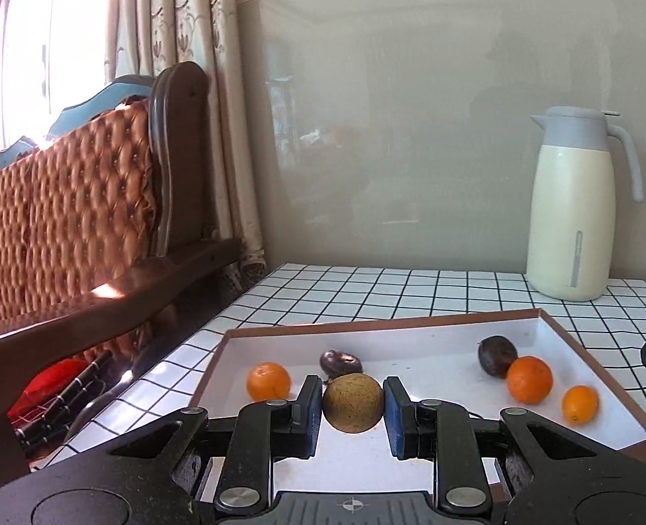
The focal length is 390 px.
Input: The white tray at (457,323) and the cream thermos jug at (578,206): which of them is farther from the lens?
Output: The cream thermos jug
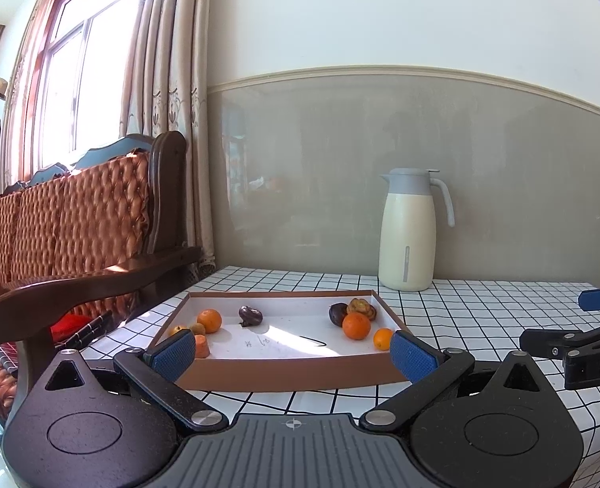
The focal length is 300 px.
Input: The shallow brown box at (286,370) and the point at (174,135): which of them is farther from the lens?
Output: The point at (174,135)
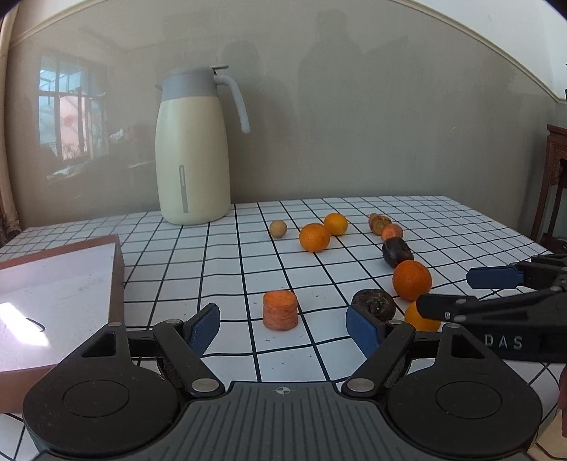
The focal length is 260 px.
Input: The carrot chunk at (280,310) and the point at (356,143): which of them is farther from the lens?
Output: The point at (356,143)
